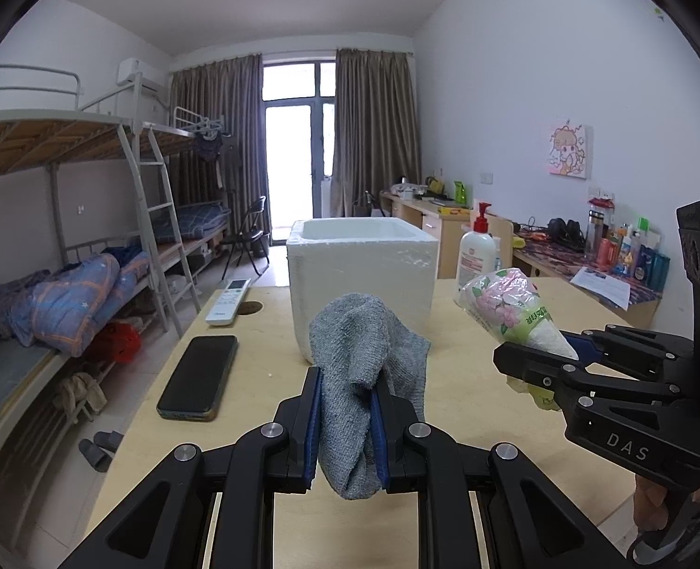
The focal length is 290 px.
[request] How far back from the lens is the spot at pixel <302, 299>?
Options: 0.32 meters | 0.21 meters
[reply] 0.32 meters
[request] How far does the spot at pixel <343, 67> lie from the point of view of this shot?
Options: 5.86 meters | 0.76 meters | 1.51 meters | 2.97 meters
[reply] 2.97 meters
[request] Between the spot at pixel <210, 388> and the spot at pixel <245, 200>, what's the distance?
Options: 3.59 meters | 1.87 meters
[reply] 3.59 meters
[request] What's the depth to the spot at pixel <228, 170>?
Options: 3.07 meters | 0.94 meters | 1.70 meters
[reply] 3.07 meters
